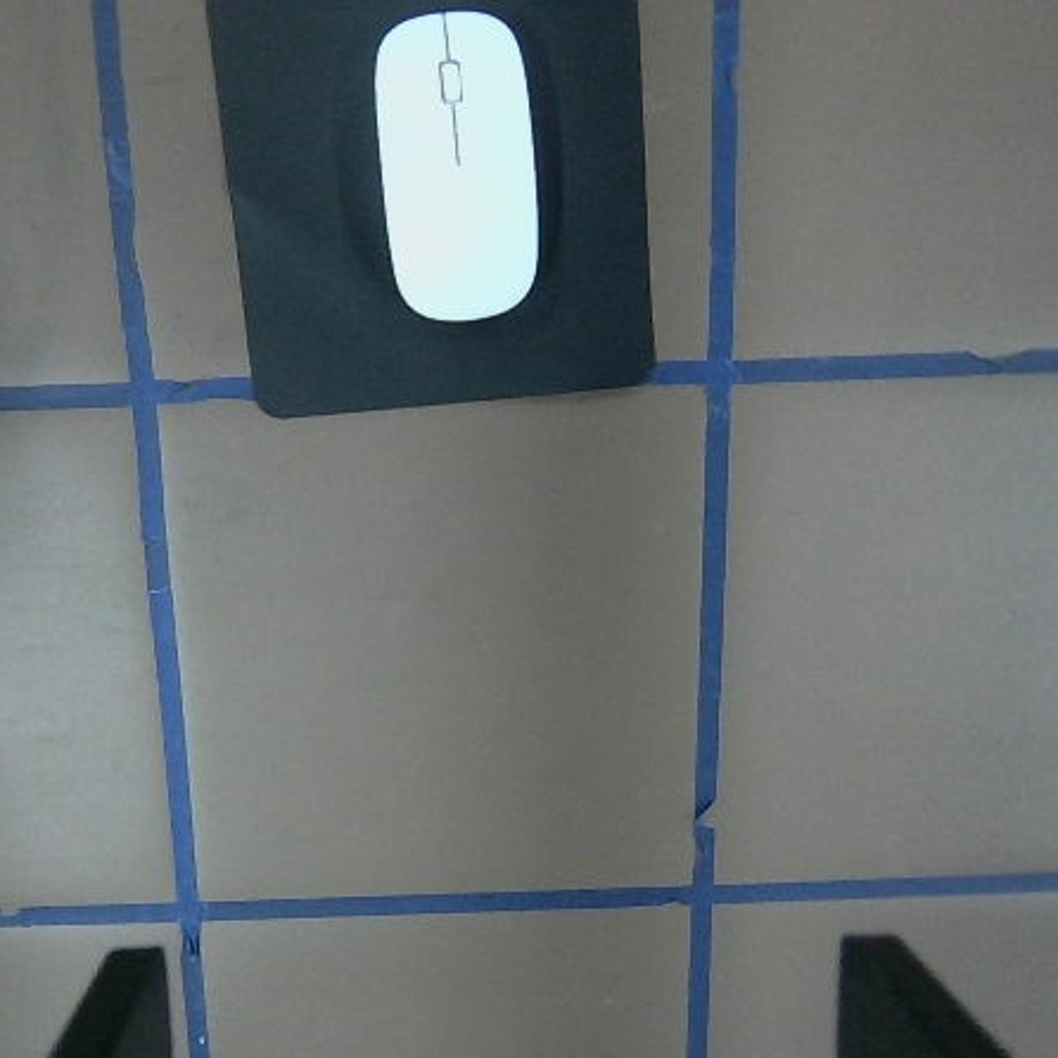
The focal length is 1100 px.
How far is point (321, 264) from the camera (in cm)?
44.7
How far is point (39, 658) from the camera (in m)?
0.487
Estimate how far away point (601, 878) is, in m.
0.514
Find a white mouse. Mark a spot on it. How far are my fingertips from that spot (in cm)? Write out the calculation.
Where the fingertips would meet: pixel (496, 966), depth ≈ 16.0 cm
White mouse: pixel (449, 72), depth ≈ 41.2 cm
Forward = object depth - fingertip depth = 41.2 - 16.0 = 25.2 cm
Right of the fingertips ≈ 0.1 cm
Down from the fingertips ≈ -24.3 cm
Distance = √(forward² + right² + down²) = √(25.2² + 0.1² + (-24.3)²) = 35.0 cm
